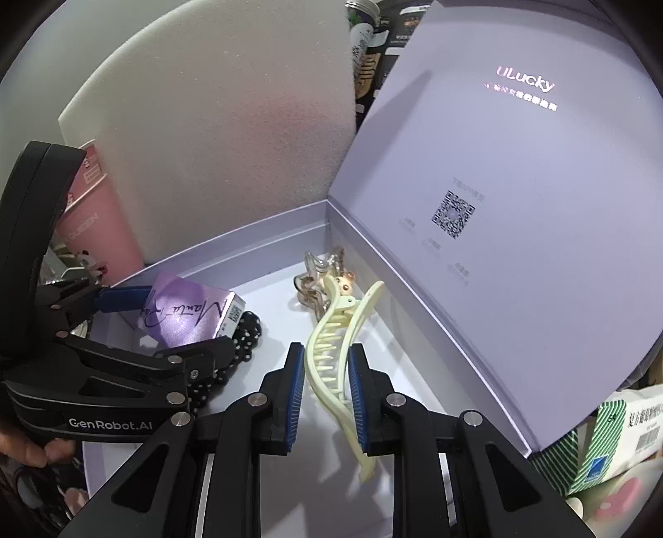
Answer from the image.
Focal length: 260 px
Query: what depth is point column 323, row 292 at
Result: 17.8 centimeters
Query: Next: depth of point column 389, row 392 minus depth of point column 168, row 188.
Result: -11.2 centimeters
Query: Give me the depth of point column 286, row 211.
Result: 19.9 centimeters
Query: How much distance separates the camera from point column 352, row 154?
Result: 17.9 centimeters
